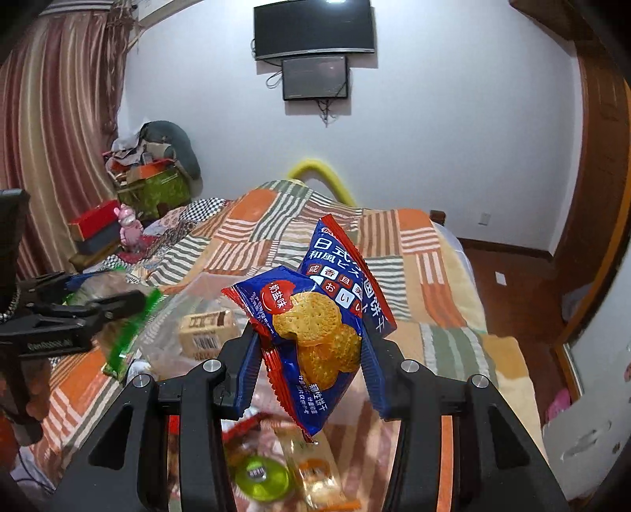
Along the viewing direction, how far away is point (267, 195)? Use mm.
~823 millimeters
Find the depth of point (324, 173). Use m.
~1.506 meters
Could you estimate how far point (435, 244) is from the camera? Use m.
~0.554 meters
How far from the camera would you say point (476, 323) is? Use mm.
~386 millimeters
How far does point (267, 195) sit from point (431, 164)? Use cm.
~112.9 centimeters
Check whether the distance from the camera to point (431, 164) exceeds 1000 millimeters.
Yes
